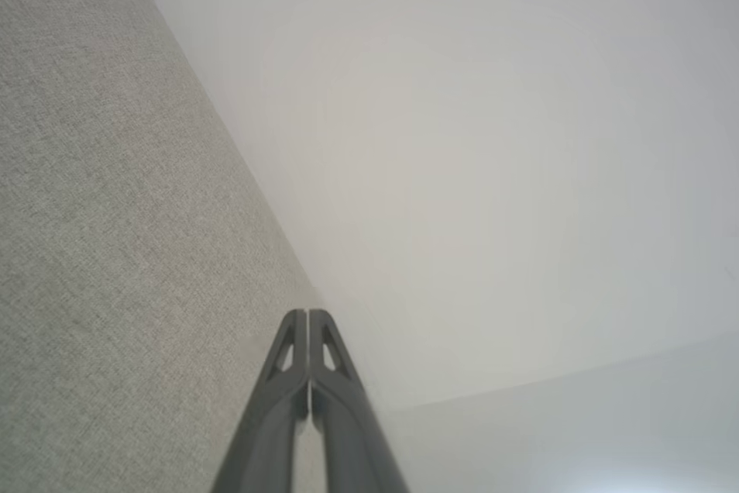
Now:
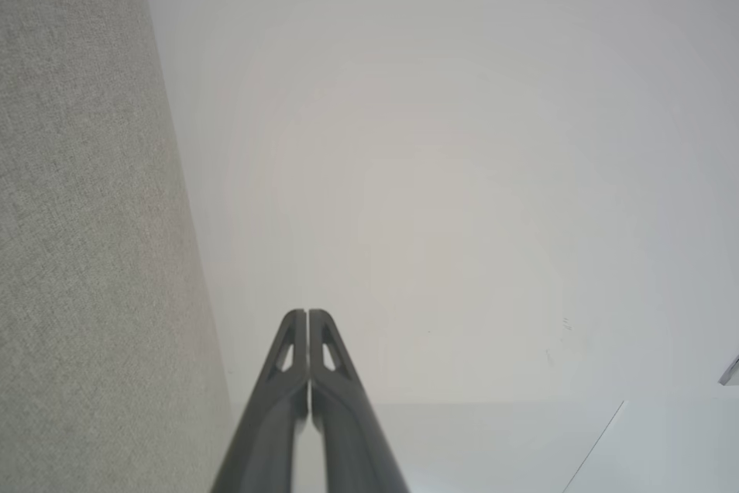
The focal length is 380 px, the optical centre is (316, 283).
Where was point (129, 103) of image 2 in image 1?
[221, 185]
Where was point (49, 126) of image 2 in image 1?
[176, 230]
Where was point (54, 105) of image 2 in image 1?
[174, 213]
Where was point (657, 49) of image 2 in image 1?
out of view
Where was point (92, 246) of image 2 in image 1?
[230, 308]
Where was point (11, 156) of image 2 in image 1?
[161, 262]
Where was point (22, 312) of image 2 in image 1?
[200, 372]
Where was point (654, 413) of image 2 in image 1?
out of view
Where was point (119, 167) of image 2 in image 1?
[230, 239]
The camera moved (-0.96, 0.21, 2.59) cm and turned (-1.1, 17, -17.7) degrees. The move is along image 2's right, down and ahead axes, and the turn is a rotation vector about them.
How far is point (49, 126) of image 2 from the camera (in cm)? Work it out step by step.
Match in image 1: (176, 230)
Lens distortion: too large to triangulate
Estimated depth ≈ 18.3 cm
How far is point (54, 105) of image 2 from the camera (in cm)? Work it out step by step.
Match in image 1: (174, 213)
Lens distortion: too large to triangulate
Estimated depth ≈ 18.6 cm
